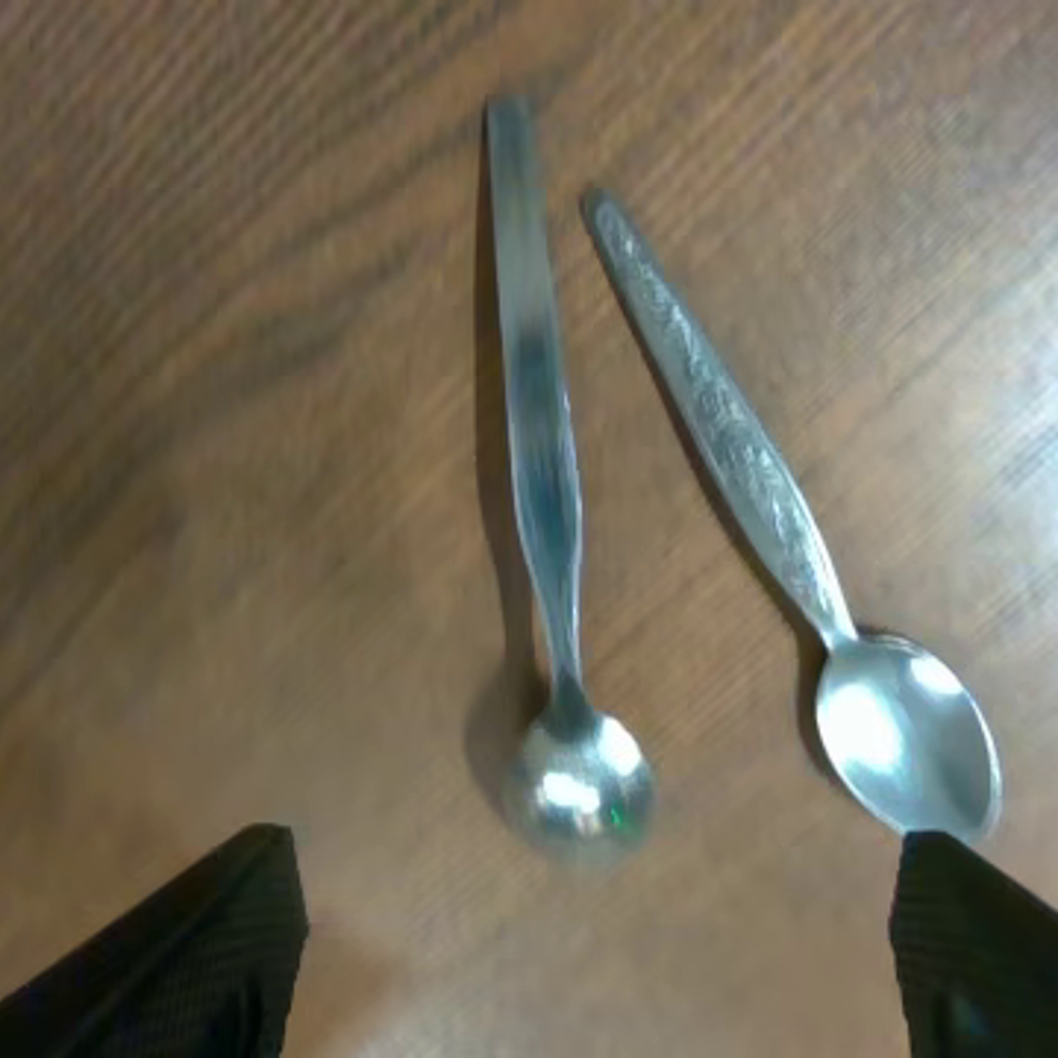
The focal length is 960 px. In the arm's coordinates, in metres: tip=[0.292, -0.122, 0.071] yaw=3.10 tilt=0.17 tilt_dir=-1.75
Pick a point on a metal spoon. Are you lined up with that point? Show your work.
Metal spoon: pixel (897, 709)
Where the gripper would land: (576, 603)
Gap right in the image: about 0.060 m
Gap up in the image: about -0.020 m
Image right, in the arm's axes = (cos(yaw), sin(yaw)) = (cos(3.10), sin(3.10)) = (-0.999, 0.042)
Image up, in the arm's axes = (-sin(yaw), cos(yaw)) = (-0.042, -0.999)
Move = gap right * image right + gap up * image up = 0.060 * (-0.999, 0.042) + (-0.020) * (-0.042, -0.999) = (-0.059, 0.023) m
Target = tip + move = (0.292, -0.122) + (-0.059, 0.023) = (0.233, -0.099) m
Distance to move = sqrt((-0.059)^2 + 0.023^2) = 0.063 m
Lined up (within 0.02 m)? 0.063 >= 0.02, so no
